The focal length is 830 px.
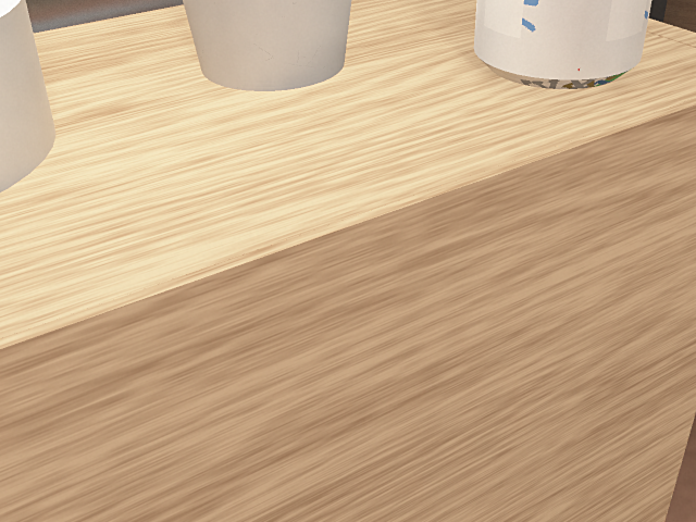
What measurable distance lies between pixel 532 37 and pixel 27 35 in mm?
171

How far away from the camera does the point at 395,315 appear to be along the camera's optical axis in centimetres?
26.0

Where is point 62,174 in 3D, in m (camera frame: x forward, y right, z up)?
(0.263, -0.090, 0.027)

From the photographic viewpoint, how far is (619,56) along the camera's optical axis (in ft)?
0.99

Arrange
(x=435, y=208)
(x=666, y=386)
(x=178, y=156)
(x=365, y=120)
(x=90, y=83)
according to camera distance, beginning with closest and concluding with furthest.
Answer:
(x=435, y=208), (x=178, y=156), (x=365, y=120), (x=90, y=83), (x=666, y=386)

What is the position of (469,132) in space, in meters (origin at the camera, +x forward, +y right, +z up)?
(0.282, 0.041, 0.044)

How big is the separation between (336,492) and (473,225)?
0.10m

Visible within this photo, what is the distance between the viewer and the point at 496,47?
0.31m

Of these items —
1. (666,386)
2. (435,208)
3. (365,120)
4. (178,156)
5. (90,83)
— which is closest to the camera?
(435,208)

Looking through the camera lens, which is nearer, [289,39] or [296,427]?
[296,427]

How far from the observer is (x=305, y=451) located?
0.875ft

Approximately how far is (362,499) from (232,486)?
0.06 m

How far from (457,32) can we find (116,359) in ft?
0.76

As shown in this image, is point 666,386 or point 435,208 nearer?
point 435,208

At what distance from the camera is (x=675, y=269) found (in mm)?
344

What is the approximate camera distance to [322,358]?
0.25 m

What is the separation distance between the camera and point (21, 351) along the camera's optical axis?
0.19 m

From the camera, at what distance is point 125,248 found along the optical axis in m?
0.23

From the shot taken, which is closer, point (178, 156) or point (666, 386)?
point (178, 156)

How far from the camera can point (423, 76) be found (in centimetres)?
32.6

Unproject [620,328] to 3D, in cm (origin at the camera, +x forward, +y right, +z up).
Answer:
(34.1, 11.1, -2.8)

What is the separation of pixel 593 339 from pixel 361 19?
179 millimetres

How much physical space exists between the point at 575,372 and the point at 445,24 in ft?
0.54
